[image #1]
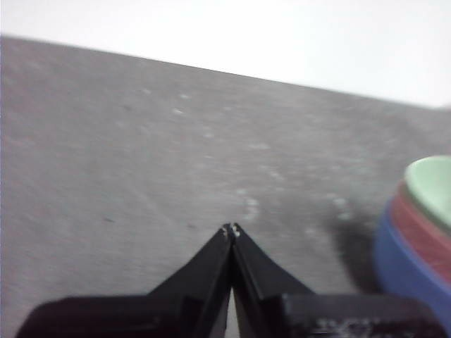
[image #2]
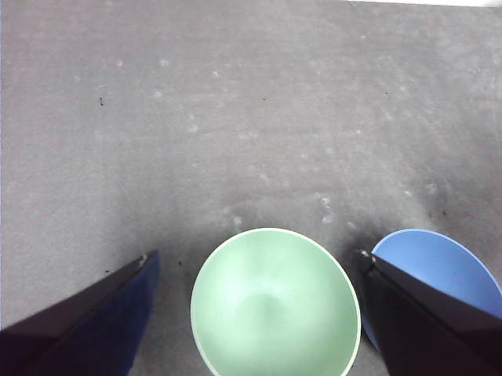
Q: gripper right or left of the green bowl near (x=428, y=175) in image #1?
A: left
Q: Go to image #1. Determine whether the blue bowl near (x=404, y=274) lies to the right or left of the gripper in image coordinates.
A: right
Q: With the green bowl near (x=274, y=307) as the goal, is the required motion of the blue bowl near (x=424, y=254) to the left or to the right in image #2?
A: left
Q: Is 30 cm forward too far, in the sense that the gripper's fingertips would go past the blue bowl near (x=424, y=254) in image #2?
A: Yes
